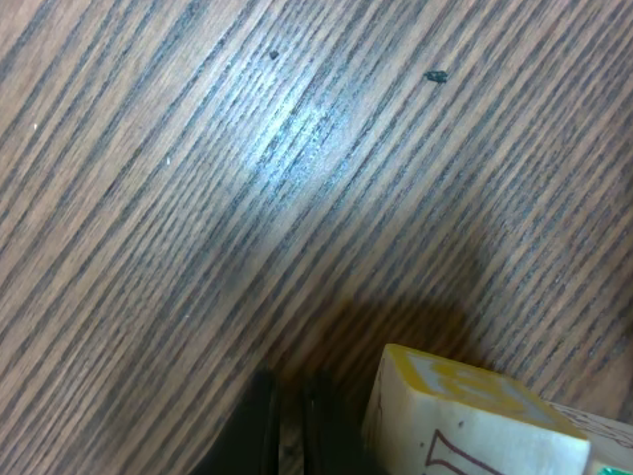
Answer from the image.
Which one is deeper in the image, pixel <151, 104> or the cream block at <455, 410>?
That's pixel <151, 104>.
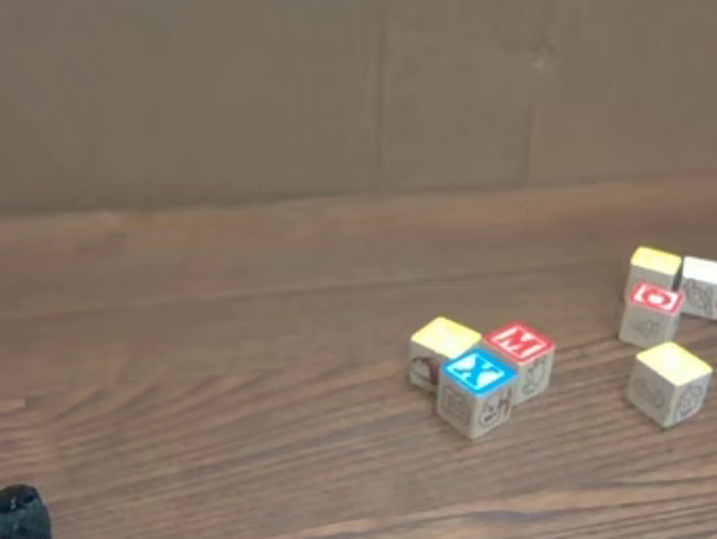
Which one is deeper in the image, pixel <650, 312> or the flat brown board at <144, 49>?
That's the flat brown board at <144, 49>.
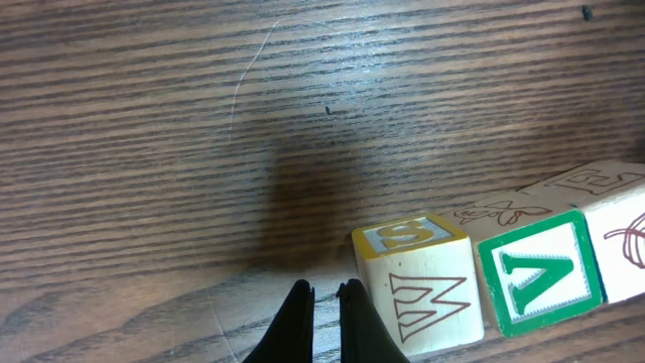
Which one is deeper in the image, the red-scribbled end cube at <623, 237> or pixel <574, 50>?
That's pixel <574, 50>.
